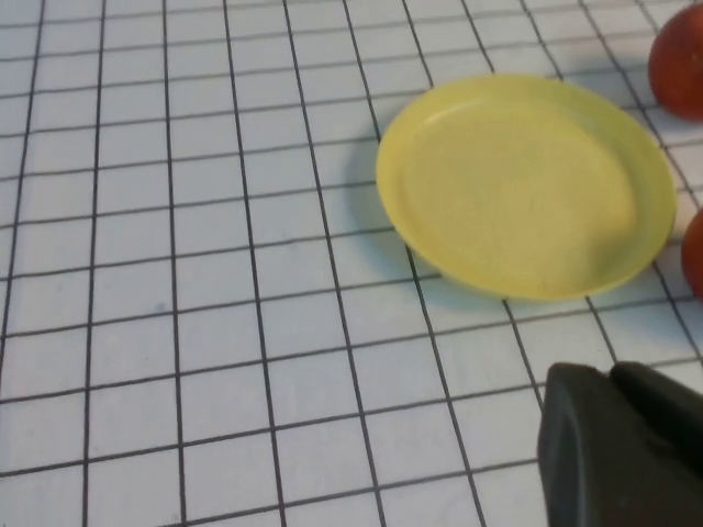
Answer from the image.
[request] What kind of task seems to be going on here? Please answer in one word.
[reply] Manipulation
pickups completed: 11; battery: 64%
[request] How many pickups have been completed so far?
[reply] 11 pickups
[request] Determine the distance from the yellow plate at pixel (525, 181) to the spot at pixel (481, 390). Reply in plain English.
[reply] They're about 15.5 cm apart.
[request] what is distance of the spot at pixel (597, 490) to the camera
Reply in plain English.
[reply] Around 7.5 cm.
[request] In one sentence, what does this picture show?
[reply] It shows an empty yellow plate on a white gridded surface, with two round red items cut off at the right edge and a dark gripper in the lower corner.
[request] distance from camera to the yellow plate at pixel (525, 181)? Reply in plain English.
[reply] About 44.6 cm from the camera.
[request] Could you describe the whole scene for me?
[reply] A yellow plate with nothing on it sits on a white surface marked with a grid of dark lines. Two round red objects are partly visible at the right edge. Dark gripper parts show in the lower right corner.
